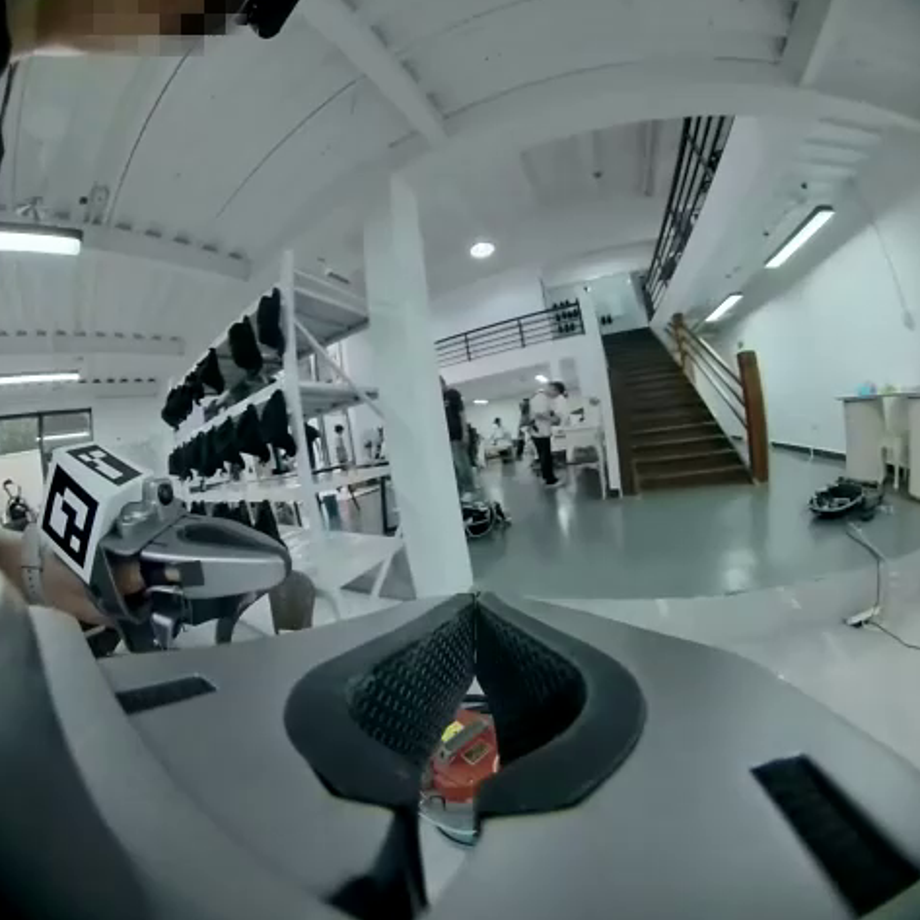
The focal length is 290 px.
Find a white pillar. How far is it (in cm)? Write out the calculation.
Pixel: (399, 329)
Endpoints: (379, 391), (439, 382)
Span in pixels = √((439 − 379)² + (391 − 382)²) = 61 px
Actual span ≈ 29.9 cm
Distance = focal length × actual span ÷ span in pixels = 290 × 29.9 ÷ 61 = 142.1 cm
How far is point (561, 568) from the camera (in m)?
1.623
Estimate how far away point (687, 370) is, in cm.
390.1
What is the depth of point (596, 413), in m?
3.153
